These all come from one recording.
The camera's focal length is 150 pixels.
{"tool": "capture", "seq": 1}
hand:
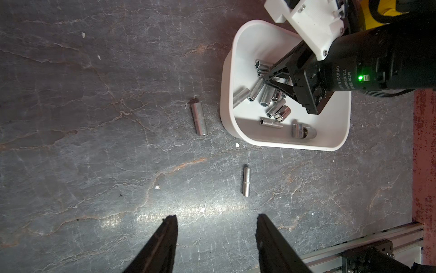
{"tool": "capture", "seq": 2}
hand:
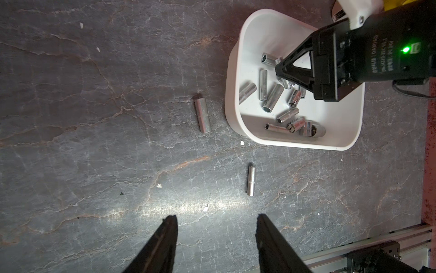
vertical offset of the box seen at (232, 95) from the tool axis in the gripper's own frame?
4.2 cm up
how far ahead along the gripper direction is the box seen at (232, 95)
13.6 cm
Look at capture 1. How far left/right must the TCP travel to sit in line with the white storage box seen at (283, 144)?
9.7 cm to the right
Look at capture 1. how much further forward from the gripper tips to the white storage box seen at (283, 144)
13.0 cm
